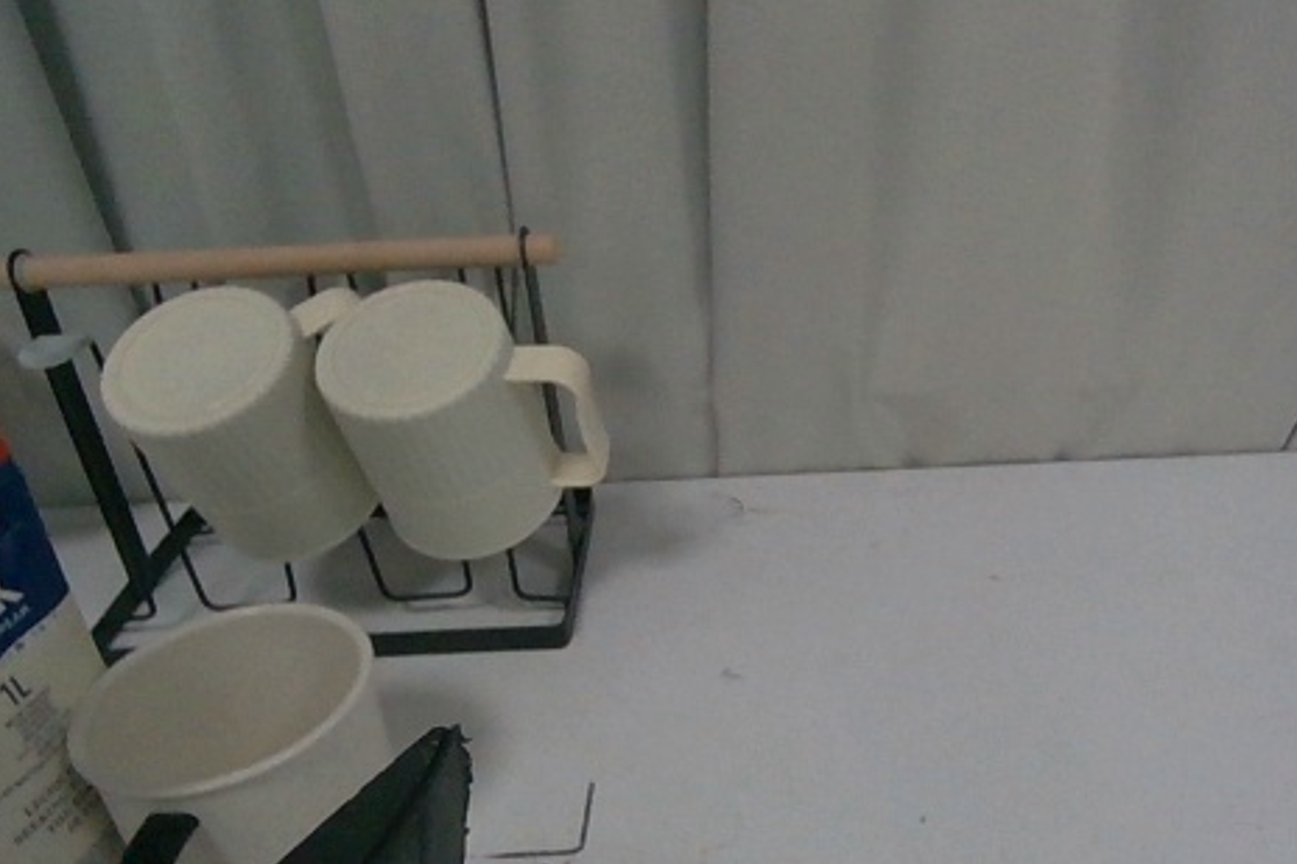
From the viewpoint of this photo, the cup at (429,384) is 42.7 centimetres away.
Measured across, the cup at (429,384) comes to 9.5 centimetres.
